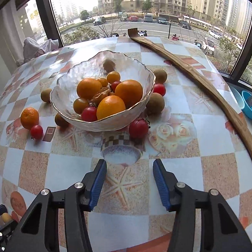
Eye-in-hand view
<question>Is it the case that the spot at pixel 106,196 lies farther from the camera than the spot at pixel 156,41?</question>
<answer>No.</answer>
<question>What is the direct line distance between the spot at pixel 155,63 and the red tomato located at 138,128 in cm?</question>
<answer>~17.2 cm.</answer>
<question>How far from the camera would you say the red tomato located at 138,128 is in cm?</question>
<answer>~12.8 cm.</answer>
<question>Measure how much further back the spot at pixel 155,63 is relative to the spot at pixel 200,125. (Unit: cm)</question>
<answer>~7.9 cm.</answer>
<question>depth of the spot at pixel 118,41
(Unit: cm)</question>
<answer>~29.2 cm.</answer>
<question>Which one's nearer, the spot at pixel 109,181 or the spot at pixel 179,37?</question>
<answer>The spot at pixel 109,181.</answer>
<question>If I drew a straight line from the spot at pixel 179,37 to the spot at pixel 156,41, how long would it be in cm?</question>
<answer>~347.5 cm.</answer>
